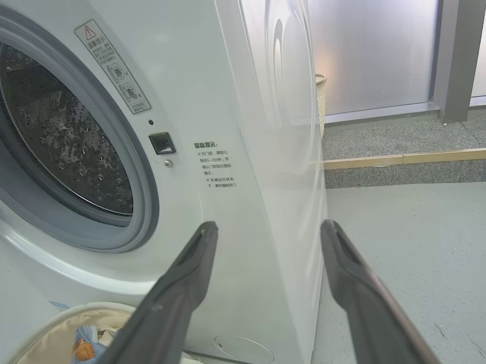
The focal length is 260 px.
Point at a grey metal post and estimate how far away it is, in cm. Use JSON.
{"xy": [446, 88], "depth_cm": 90.6}
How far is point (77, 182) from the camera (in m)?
0.48
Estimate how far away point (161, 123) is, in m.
0.25
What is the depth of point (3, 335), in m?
0.49
